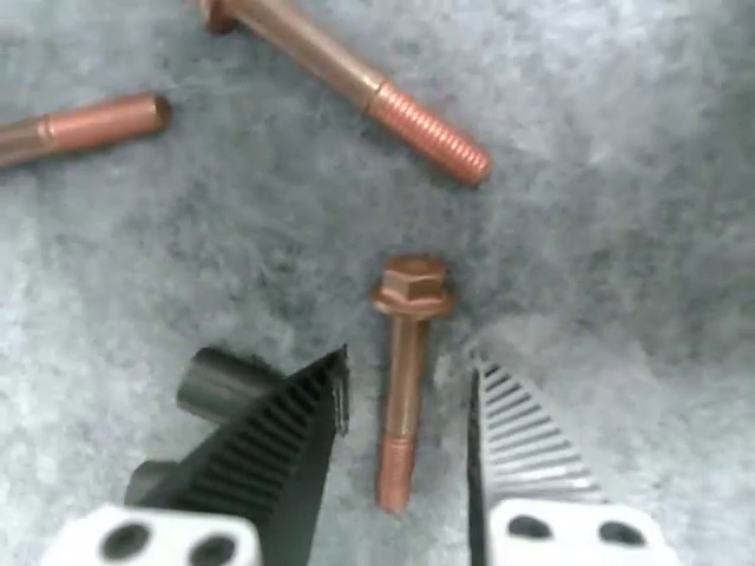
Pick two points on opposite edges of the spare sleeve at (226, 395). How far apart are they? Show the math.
Physical size ≈ 1.9 cm
Edges: (215, 423), (241, 358)
Apparent size = √((241 − 215)² + (423 − 358)²) = 70 px
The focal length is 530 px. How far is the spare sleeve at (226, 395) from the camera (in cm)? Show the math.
Distance = focal length × physical size ÷ apparent size = 530 × 1.9 ÷ 70 = 14.4 cm
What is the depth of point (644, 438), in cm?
13.5
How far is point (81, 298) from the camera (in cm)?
15.5
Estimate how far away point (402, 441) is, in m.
0.140
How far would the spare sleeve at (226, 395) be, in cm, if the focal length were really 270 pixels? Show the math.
Distance = focal length × physical size ÷ apparent size = 270 × 1.9 ÷ 70 = 7.3 cm
